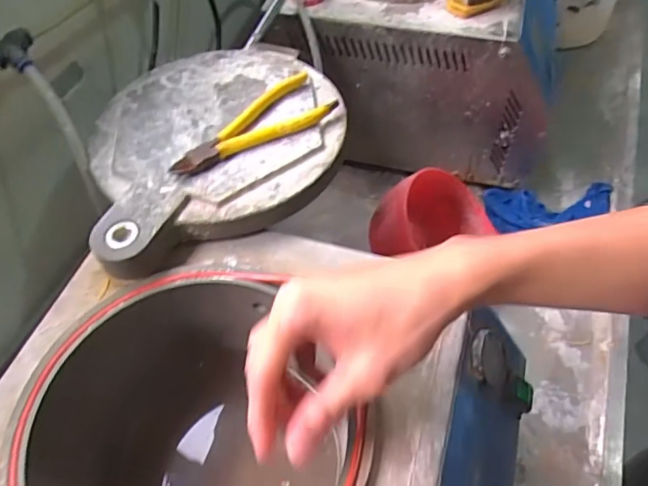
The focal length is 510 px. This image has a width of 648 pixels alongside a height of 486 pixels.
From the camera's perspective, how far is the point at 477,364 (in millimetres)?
350

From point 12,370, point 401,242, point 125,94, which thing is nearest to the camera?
point 12,370

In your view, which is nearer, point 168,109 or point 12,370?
point 12,370

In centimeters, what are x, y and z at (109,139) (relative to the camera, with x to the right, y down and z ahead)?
(-18.6, -8.9, 44.1)

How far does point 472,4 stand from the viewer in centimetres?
54.9

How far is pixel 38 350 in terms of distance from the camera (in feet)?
1.176

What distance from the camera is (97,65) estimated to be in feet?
1.821

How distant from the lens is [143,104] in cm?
46.5

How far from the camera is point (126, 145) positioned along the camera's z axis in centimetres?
43.1

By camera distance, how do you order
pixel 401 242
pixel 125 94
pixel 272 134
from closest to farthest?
pixel 272 134 < pixel 125 94 < pixel 401 242

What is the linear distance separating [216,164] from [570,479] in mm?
430

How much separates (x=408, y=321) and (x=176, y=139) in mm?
276

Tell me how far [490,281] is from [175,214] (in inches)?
9.45

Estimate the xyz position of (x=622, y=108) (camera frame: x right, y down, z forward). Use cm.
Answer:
(46.7, -21.0, 79.5)

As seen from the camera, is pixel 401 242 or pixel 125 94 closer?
pixel 125 94

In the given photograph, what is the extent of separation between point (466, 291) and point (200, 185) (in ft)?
0.757

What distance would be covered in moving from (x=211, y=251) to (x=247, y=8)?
0.720m

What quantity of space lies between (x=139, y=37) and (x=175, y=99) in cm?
19.5

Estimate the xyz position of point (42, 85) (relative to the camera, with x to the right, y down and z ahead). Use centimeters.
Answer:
(-22.6, -12.6, 40.8)

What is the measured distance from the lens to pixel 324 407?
0.266 m

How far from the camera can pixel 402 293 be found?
0.258 meters

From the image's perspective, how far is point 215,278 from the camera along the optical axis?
0.380 meters

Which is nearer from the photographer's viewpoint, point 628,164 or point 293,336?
point 293,336
